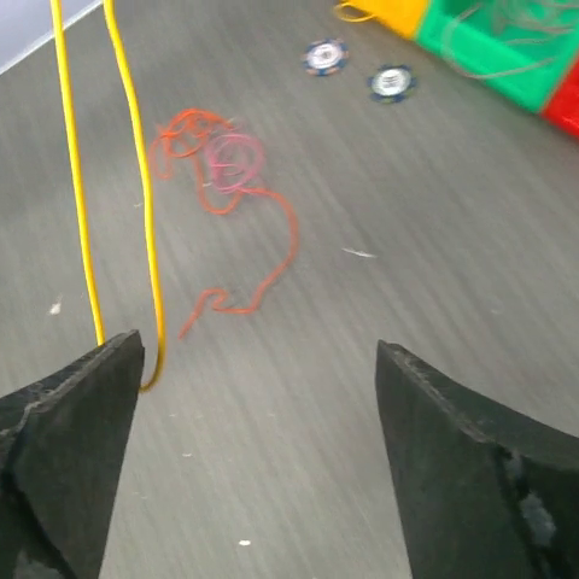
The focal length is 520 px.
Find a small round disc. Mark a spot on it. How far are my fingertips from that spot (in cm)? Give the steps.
Where the fingertips would meet: pixel (256, 350), depth ≈ 14.9 cm
Small round disc: pixel (326, 54), depth ≈ 48.6 cm
Forward = object depth − fingertip depth = 48.6 − 14.9 = 33.7 cm
Right of the fingertips ≈ 5.8 cm
Down from the fingertips ≈ -23.8 cm
Distance = √(forward² + right² + down²) = √(33.7² + 5.8² + (-23.8)²) = 41.7 cm
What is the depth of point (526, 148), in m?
0.407
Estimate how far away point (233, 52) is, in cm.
52.1
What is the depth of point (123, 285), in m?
0.487
